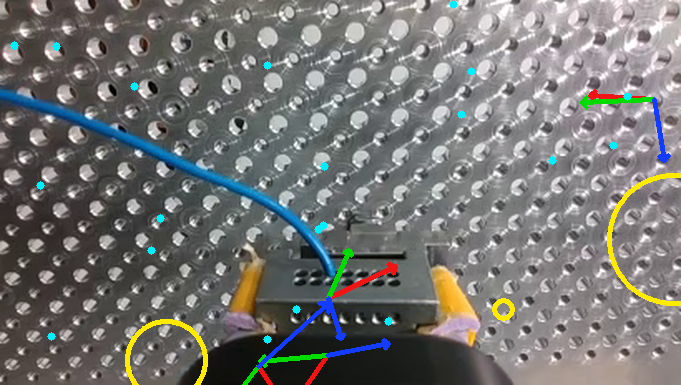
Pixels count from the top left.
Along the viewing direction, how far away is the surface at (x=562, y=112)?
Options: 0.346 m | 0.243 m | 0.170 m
0.243 m
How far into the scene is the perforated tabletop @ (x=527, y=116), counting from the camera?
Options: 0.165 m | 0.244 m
0.244 m
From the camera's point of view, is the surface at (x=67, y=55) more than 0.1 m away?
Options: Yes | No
Yes
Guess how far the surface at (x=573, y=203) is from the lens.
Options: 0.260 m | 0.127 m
0.260 m
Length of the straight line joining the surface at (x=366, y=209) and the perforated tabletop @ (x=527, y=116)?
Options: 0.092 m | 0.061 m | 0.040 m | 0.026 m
0.092 m
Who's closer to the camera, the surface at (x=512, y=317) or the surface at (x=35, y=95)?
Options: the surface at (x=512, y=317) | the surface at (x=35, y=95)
the surface at (x=35, y=95)
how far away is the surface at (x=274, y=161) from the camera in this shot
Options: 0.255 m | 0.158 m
0.255 m
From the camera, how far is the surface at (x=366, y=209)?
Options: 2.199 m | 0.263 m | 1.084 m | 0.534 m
0.263 m
